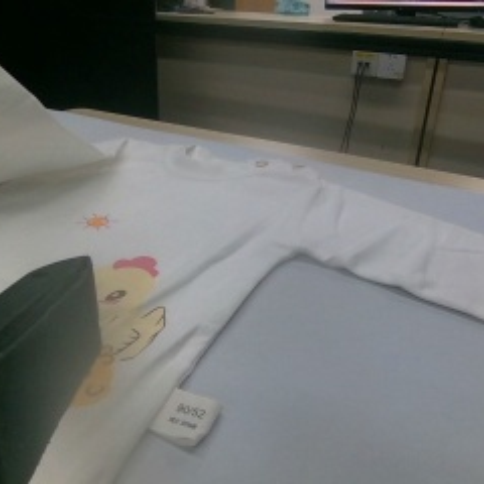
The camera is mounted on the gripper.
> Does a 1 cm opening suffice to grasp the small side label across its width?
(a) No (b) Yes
(a)
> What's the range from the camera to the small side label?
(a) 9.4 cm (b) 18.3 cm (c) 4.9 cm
(b)
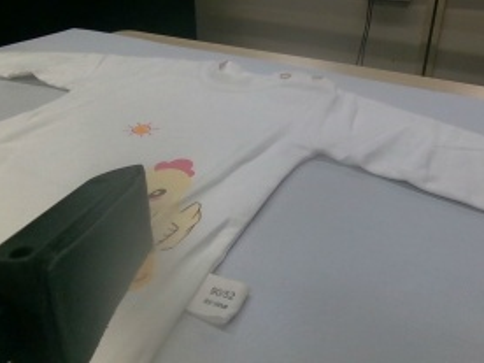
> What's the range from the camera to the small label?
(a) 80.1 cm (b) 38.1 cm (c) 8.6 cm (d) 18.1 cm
(d)
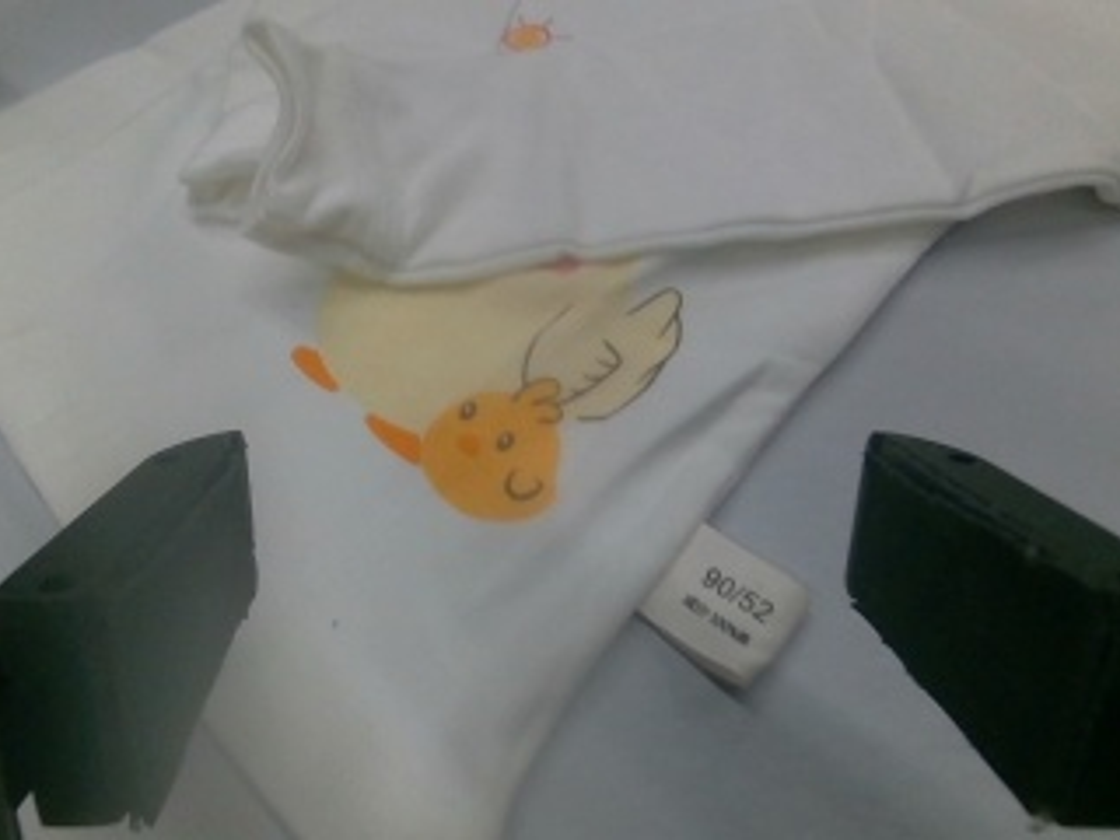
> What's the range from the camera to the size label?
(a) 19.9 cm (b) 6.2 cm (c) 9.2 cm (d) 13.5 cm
(d)
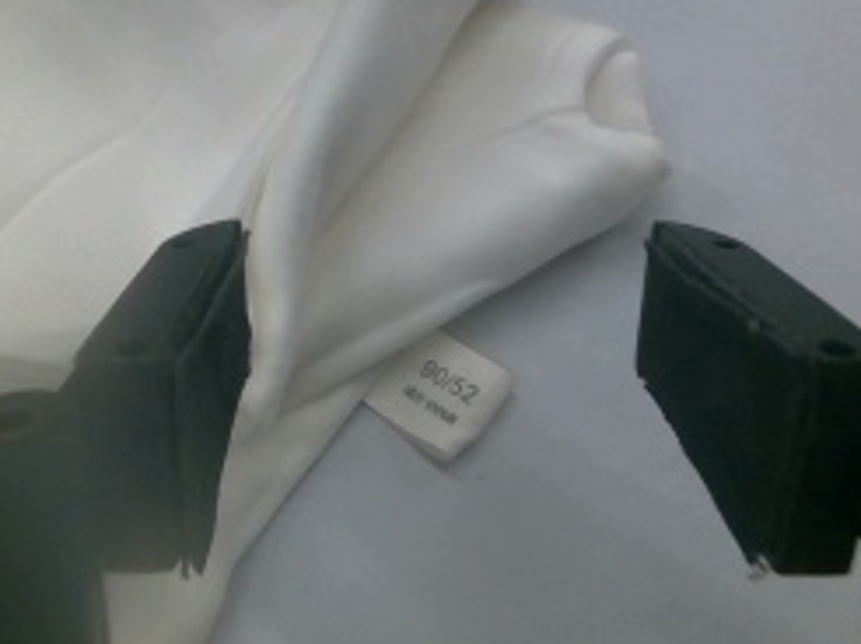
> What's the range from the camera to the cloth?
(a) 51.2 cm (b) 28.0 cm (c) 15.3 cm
(c)
